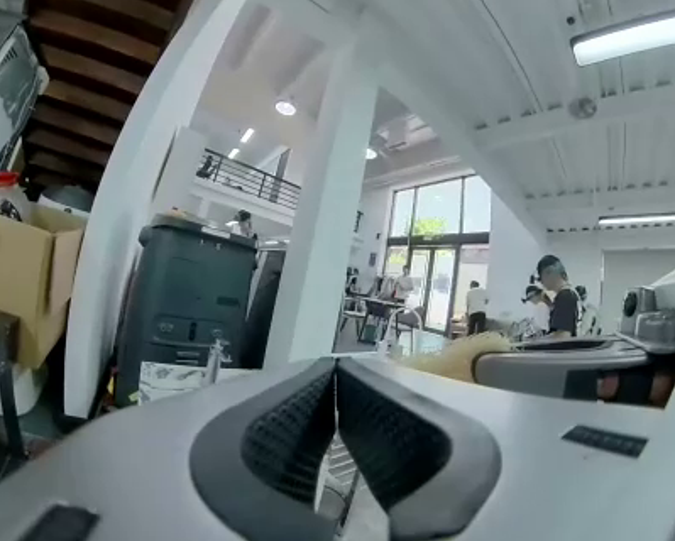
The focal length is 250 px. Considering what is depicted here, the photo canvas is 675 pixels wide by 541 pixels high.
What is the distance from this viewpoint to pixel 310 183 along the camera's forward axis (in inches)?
45.83

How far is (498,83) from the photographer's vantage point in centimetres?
147.8

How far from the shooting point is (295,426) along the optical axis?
0.266ft

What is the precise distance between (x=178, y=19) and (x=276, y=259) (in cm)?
170.3

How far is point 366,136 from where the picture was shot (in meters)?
1.171

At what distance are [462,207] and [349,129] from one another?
570.4cm

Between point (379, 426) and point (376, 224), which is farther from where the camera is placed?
point (376, 224)

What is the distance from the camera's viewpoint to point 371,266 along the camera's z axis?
20.648 feet

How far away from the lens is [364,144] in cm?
116.6

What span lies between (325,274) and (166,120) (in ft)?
4.007

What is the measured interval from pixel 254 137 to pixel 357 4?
16.022ft

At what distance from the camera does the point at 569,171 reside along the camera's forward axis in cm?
228.2

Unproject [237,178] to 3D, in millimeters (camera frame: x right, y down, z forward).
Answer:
(-2396, -2163, 5586)

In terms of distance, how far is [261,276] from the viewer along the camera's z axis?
1.599 metres

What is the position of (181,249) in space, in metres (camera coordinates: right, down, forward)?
(-0.672, -0.077, 1.002)

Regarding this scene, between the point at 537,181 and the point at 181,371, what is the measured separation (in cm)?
403.6

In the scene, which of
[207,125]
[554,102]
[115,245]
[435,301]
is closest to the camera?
[115,245]

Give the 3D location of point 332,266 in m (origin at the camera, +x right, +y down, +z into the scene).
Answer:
(-0.022, -0.017, 1.105)

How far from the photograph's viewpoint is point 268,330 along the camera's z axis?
1.536 m

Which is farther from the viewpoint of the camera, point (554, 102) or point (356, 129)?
point (554, 102)

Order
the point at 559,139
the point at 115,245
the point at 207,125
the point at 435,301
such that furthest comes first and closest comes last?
the point at 435,301, the point at 207,125, the point at 559,139, the point at 115,245

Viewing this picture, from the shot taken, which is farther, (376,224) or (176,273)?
(376,224)

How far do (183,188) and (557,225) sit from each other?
589.2 cm
